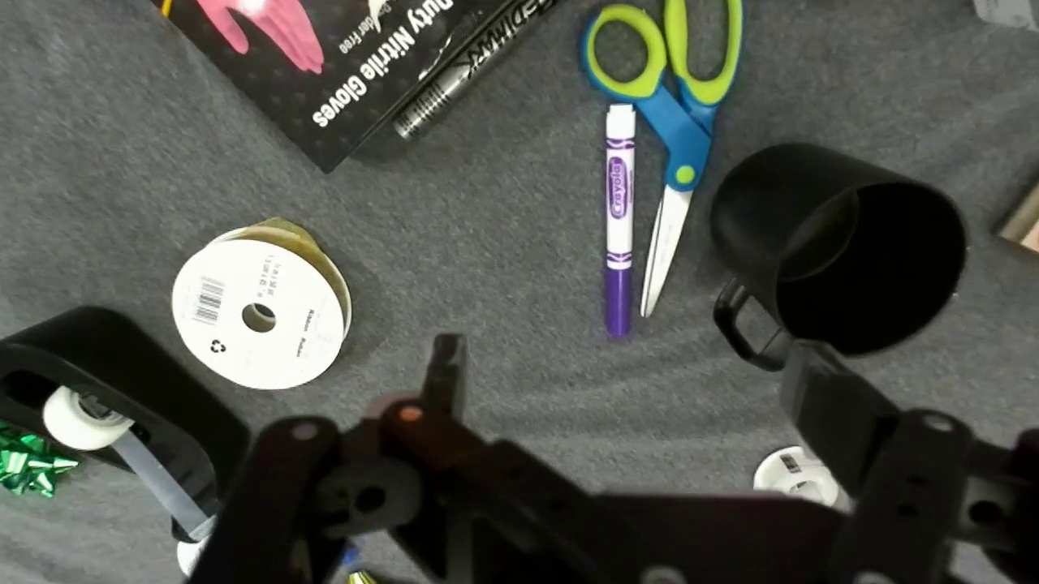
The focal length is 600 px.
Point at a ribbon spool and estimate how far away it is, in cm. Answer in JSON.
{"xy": [261, 293], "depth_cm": 34.8}
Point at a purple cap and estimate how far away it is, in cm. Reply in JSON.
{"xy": [618, 276], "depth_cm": 36.0}
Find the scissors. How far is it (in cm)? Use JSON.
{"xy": [679, 120], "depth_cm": 31.5}
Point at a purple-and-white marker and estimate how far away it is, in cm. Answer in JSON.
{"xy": [622, 112], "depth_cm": 31.4}
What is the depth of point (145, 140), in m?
0.333
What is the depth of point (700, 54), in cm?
30.8
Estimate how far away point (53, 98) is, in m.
0.324
